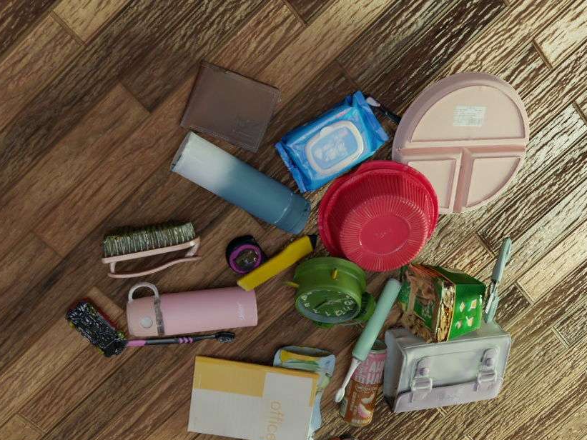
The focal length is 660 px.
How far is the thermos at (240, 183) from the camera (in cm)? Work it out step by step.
Edge pixels: (177, 150), (307, 221)
Physical span across the view ≈ 22.0 cm
Span in pixels = √((307 − 177)² + (221 − 150)²) = 148 px
Distance from the camera = focal length × physical span ÷ span in pixels = 660 × 22.0 ÷ 148 = 98.1 cm
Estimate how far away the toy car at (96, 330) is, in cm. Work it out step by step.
Edge pixels: (72, 305), (120, 353)
Physical span across the view ≈ 10.5 cm
Span in pixels = √((120 − 72)² + (353 − 305)²) = 68 px
Distance from the camera = focal length × physical span ÷ span in pixels = 660 × 10.5 ÷ 68 = 101.9 cm
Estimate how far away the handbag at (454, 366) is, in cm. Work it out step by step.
Edge pixels: (383, 370), (506, 362)
Physical span across the view ≈ 21.0 cm
Span in pixels = √((506 − 383)² + (370 − 362)²) = 123 px
Distance from the camera = focal length × physical span ÷ span in pixels = 660 × 21.0 ÷ 123 = 112.7 cm
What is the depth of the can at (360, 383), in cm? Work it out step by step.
Edge pixels: (376, 340), (352, 425)
Physical span across the view ≈ 15.2 cm
Span in pixels = √((376 − 352)² + (425 − 340)²) = 88 px
Distance from the camera = focal length × physical span ÷ span in pixels = 660 × 15.2 ÷ 88 = 114.0 cm
